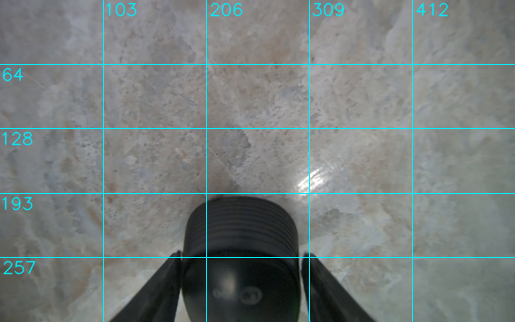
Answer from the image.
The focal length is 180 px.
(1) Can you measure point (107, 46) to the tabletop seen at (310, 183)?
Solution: That's roughly 11.2 centimeters.
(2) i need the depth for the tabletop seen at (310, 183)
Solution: That's 9.6 centimeters.
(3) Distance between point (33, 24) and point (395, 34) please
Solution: About 15.5 centimeters apart.
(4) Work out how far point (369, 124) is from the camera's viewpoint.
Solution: About 8.9 centimeters from the camera.
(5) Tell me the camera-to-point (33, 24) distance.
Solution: That's 7.7 centimeters.
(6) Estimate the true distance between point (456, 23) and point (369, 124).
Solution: Estimated: 5.0 centimeters.
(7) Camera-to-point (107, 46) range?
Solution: It's roughly 7.8 centimeters from the lens.
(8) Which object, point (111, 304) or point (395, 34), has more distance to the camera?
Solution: Point (111, 304) is deeper.
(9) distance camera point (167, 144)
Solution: Close to 9.2 centimeters.
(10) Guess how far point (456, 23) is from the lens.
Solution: Depth: 7.7 centimeters.
